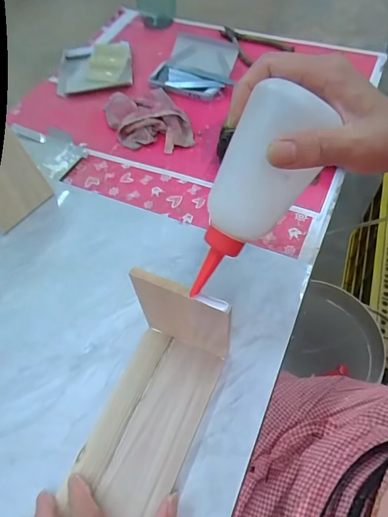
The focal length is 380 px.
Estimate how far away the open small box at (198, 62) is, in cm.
66.7
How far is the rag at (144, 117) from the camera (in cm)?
60.5
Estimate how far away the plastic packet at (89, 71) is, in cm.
70.2
